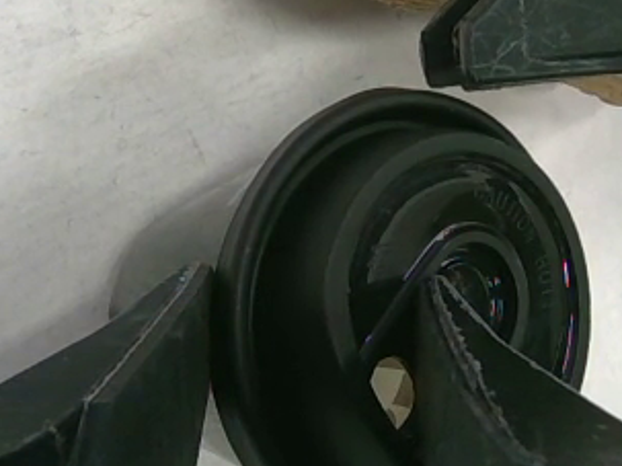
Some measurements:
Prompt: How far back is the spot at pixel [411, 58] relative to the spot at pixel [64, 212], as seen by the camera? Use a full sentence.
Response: Seen from the camera, the spot at pixel [411, 58] lies further off than the spot at pixel [64, 212] by about 79 millimetres.

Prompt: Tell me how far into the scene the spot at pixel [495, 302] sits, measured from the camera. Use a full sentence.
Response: The spot at pixel [495, 302] sits 158 millimetres from the camera.

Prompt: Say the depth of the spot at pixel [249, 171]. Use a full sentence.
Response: The distance from the camera to the spot at pixel [249, 171] is 251 millimetres.

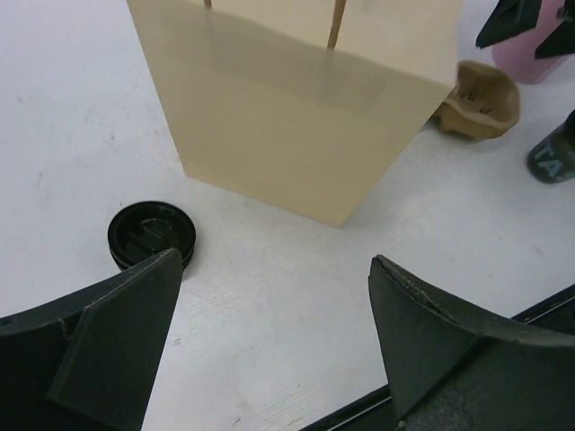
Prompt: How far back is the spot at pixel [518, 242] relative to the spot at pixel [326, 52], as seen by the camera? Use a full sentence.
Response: Seen from the camera, the spot at pixel [518, 242] lies further off than the spot at pixel [326, 52] by about 279 millimetres.

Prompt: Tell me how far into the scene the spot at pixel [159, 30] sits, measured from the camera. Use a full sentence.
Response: The spot at pixel [159, 30] sits 229 millimetres from the camera.

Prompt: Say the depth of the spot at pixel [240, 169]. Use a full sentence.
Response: The distance from the camera to the spot at pixel [240, 169] is 387 millimetres.

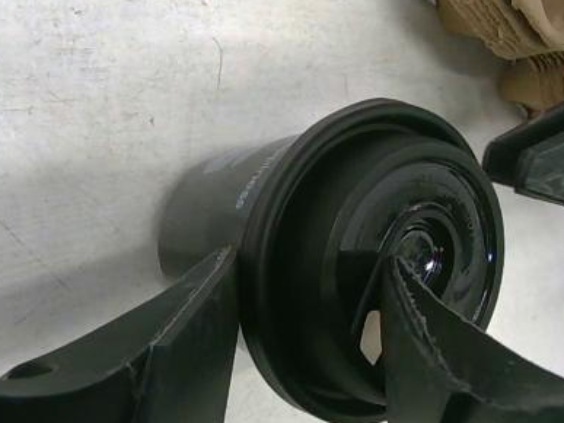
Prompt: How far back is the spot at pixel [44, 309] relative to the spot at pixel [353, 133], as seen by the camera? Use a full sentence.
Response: Seen from the camera, the spot at pixel [44, 309] lies further off than the spot at pixel [353, 133] by about 50 millimetres.

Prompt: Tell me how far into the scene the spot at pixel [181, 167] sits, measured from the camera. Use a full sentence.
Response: The spot at pixel [181, 167] sits 224 millimetres from the camera.

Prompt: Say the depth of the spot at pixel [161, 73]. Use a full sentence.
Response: The distance from the camera to the spot at pixel [161, 73] is 218 millimetres.

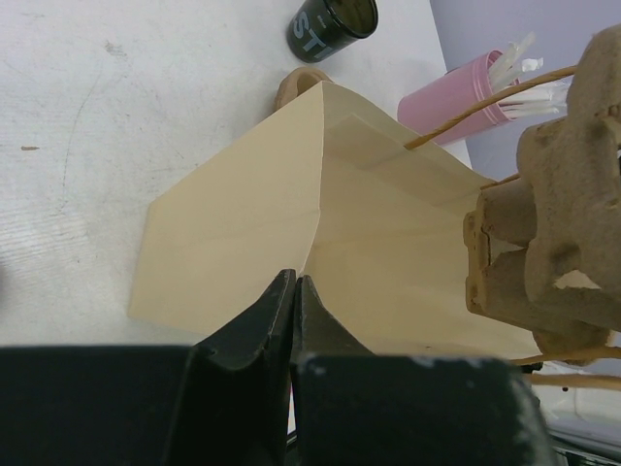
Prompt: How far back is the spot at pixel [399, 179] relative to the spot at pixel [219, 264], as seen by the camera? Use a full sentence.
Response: Seen from the camera, the spot at pixel [399, 179] lies further off than the spot at pixel [219, 264] by about 61 millimetres.

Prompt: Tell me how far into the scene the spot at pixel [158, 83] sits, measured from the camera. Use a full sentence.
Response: The spot at pixel [158, 83] sits 400 millimetres from the camera.

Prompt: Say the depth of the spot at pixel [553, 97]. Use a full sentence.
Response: The distance from the camera to the spot at pixel [553, 97] is 532 millimetres.

